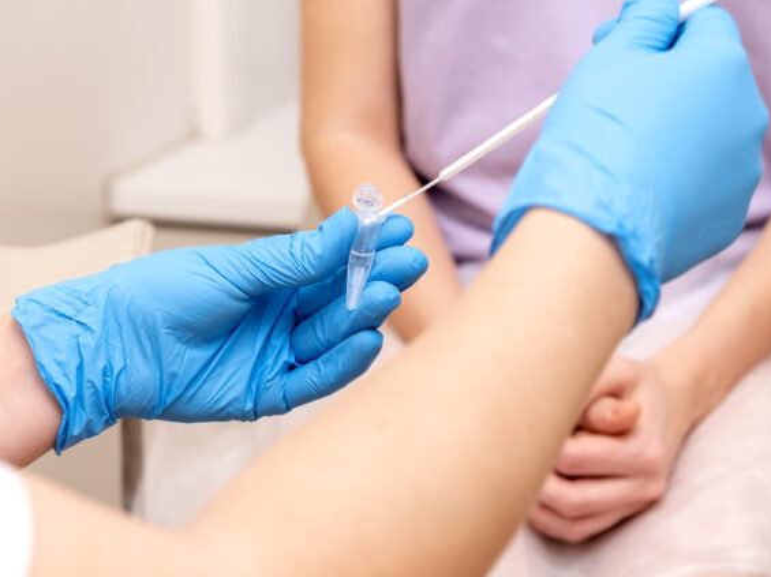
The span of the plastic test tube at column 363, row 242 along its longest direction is 5.0 centimeters.
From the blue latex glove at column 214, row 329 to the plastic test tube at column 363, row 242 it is 8.9 centimeters.
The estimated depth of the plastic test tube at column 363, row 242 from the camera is 73.8 centimeters.
